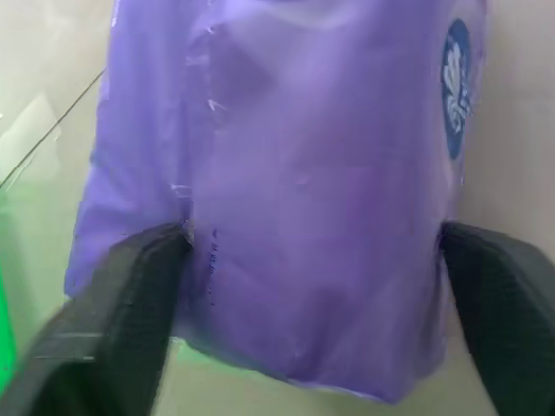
(1) Guess how far point (395,263) is from the lens. In millimeters, please. Roughly is fine. Use a full sentence.
Solution: In this image, the depth of point (395,263) is roughly 77 millimetres.
(2) Can you estimate how far point (374,222) is from point (395,263)? In millimeters, please. Roughly is fine. Use a full sentence.
Solution: The segment joining point (395,263) and point (374,222) has a length of 9 millimetres.
(3) Tell me how far into the scene point (342,360) sits, measured from the camera. In millimeters, please. Roughly is fine. Use a full sentence.
Solution: The z-distance from the camera to point (342,360) is 76 millimetres.
(4) Estimate how far from the lens point (325,376) is. In millimeters, please. Roughly is fine. Use a full sentence.
Solution: The camera's distance to point (325,376) comes out to 77 millimetres.
(5) Estimate the distance that separates point (236,142) and point (393,55). In millimeters, please. Roughly is fine. Use a full sentence.
Solution: Point (236,142) and point (393,55) sit about 34 millimetres from each other.
(6) How far are point (342,360) and point (188,57) from each other? In millimeters, please. Roughly is fine. Use a full sentence.
Solution: The vector from point (342,360) to point (188,57) has a length of 70 millimetres.
(7) Please report the distance between the lens and point (236,142). In millimeters, please. Roughly is fine. Use a full sentence.
Solution: Point (236,142) appears at a camera distance of 85 millimetres.
(8) Find the distance between point (188,57) and the camera. In millimeters, please. Roughly is fine. Use a full sentence.
Solution: From where the picture was taken, point (188,57) is about 91 millimetres away.
